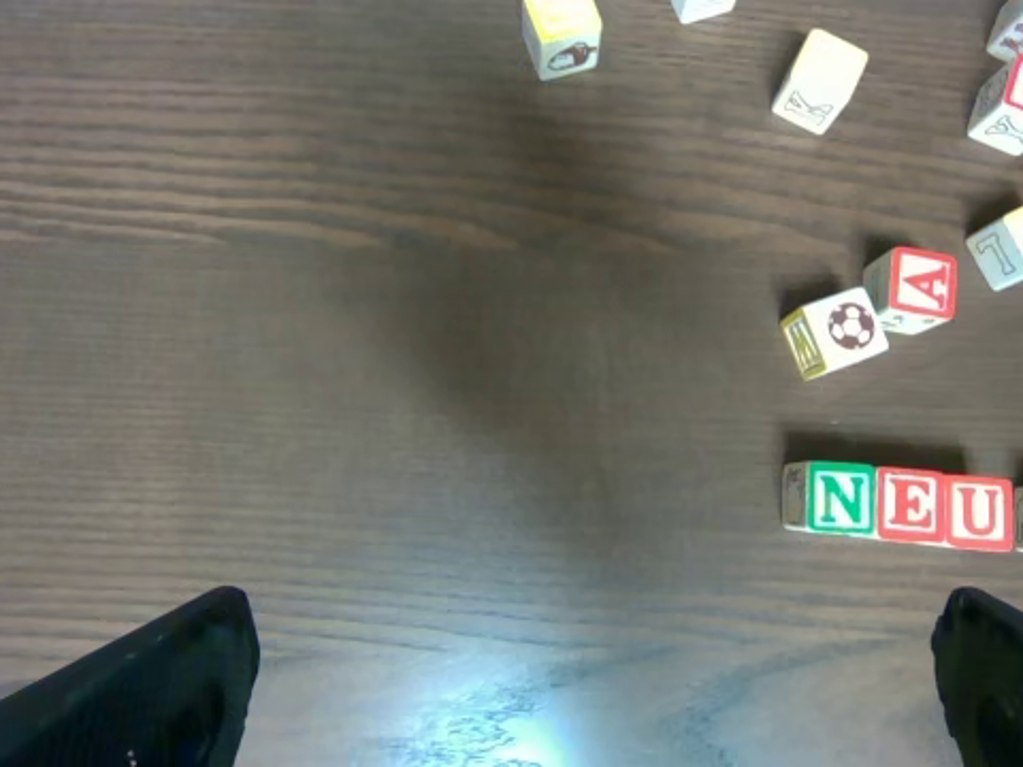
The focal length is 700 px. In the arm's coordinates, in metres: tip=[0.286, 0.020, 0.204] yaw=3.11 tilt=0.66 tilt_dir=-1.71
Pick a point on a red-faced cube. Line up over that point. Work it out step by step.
Red-faced cube: pixel (913, 275)
Going straight down, the gripper lands at: (545, 555)
Gap right in the picture ≈ 0.159 m
Gap up in the picture ≈ 0.123 m
Picture right, in the arm's axes = (cos(yaw), sin(yaw)) = (cos(3.11), sin(3.11)) = (-1.000, 0.032)
Picture up, in the arm's axes = (-sin(yaw), cos(yaw)) = (-0.032, -1.000)
Move = gap right × picture right + gap up × picture up = 0.159 × (-1.000, 0.032) + 0.123 × (-0.032, -1.000) = (-0.163, -0.118) m
Target = tip + move = (0.286, 0.020) + (-0.163, -0.118) = (0.123, -0.098) m
Length of the move = √((-0.163)² + (-0.118)²) = 0.201 m
Lined up before moving (within 0.02 m)? 0.201 ≥ 0.02, so no
